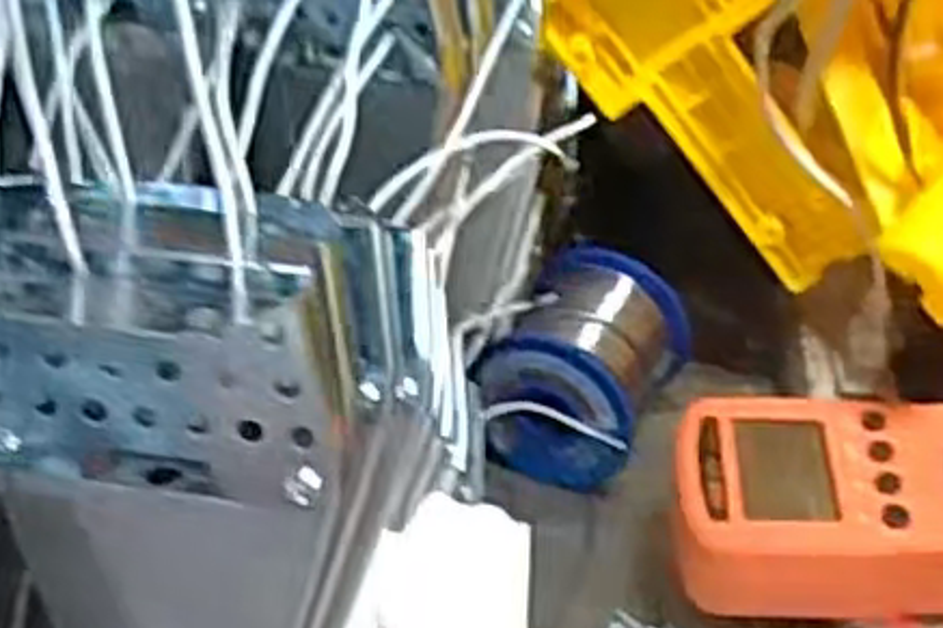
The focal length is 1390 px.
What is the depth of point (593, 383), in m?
0.479
